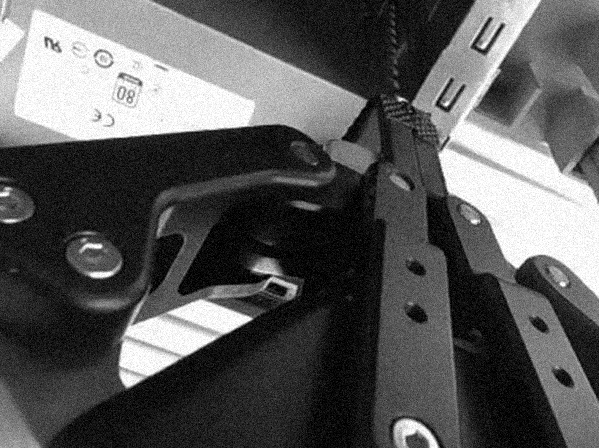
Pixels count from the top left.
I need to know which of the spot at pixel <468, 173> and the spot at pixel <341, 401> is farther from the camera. The spot at pixel <468, 173>.
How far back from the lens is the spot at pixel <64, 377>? 0.072 m.
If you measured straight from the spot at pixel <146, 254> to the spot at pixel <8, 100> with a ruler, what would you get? 0.177 m.
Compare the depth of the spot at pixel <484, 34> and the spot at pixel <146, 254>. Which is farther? The spot at pixel <484, 34>.
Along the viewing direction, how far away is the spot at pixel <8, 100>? 0.227 m.
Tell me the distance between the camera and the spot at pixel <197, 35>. 0.204 m.
